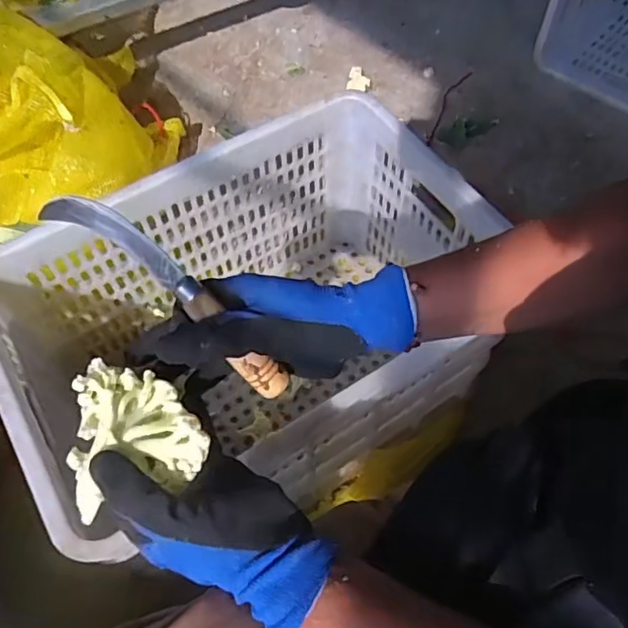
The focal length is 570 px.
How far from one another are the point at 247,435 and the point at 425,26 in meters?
1.074

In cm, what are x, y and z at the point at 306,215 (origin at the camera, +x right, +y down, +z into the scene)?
(-1.1, -15.1, 87.3)

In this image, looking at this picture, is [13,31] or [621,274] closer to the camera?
[621,274]

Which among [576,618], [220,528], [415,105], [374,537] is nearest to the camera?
[576,618]

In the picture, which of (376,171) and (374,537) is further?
(376,171)

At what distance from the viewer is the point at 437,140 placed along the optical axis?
3.517 feet

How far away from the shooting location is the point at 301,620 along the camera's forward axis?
0.298 m

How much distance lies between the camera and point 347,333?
0.356m

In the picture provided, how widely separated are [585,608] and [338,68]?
1.114 m

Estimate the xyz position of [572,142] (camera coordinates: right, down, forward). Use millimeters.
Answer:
(488, -323, 1076)

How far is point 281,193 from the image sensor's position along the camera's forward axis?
0.807 m

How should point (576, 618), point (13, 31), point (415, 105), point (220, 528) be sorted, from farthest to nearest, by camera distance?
1. point (415, 105)
2. point (13, 31)
3. point (220, 528)
4. point (576, 618)

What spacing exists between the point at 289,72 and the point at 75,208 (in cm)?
96.6

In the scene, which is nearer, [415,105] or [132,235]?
[132,235]

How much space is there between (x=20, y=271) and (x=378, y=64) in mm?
865

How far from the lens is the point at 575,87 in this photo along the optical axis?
3.749ft

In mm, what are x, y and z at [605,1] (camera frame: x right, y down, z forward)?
(580, -622, 1137)

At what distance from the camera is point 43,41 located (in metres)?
0.936

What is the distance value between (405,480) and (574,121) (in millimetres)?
789

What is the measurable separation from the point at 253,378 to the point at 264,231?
1.655ft

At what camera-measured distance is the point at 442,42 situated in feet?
3.959

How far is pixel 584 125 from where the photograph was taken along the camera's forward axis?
110.3 centimetres

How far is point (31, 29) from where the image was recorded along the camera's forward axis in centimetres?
93.6
